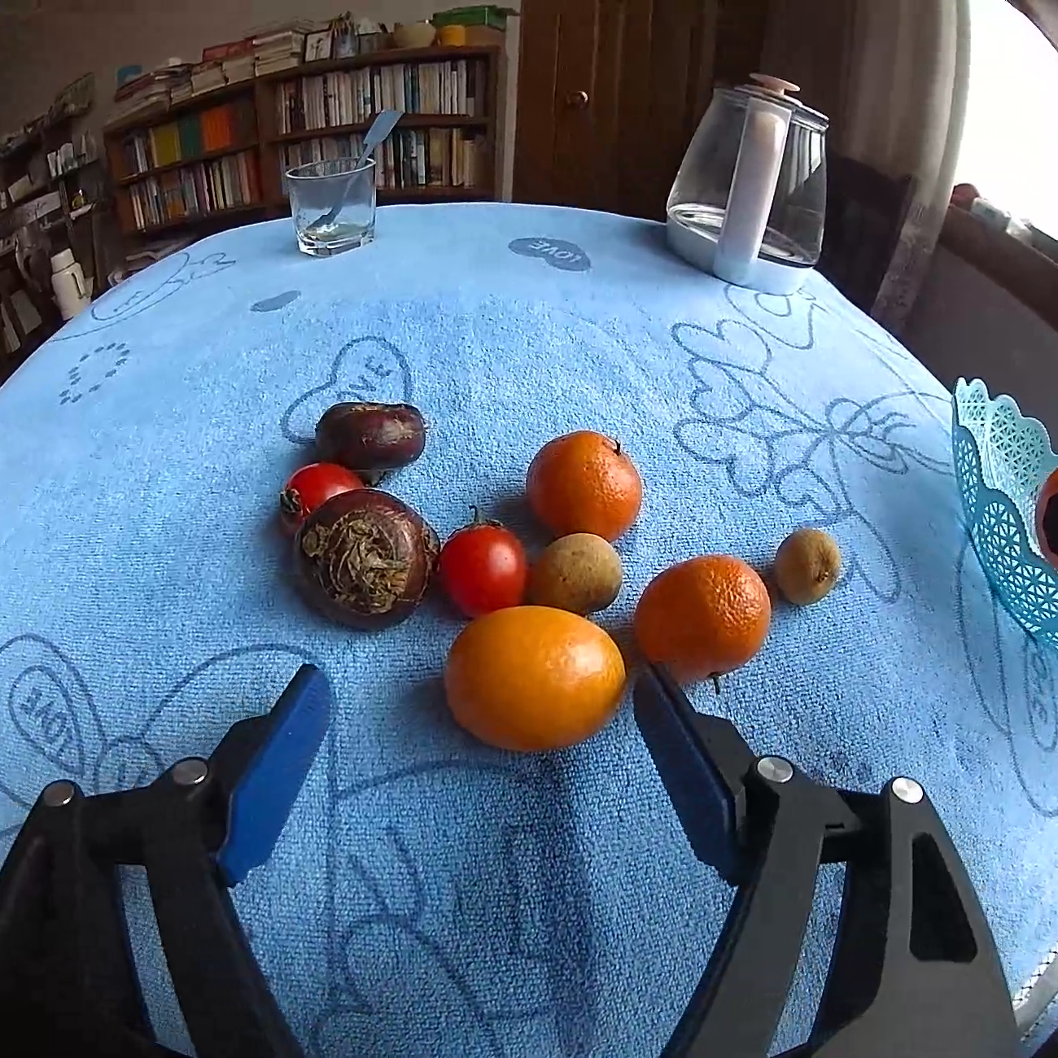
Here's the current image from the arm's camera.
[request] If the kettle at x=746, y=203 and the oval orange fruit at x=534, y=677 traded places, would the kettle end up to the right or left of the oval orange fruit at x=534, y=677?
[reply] Left
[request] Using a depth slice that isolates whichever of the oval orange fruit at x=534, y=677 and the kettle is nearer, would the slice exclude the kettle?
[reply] Yes
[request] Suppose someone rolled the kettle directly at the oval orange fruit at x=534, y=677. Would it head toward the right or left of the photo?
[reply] Left
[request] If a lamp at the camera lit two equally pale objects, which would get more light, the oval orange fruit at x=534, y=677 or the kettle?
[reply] The oval orange fruit
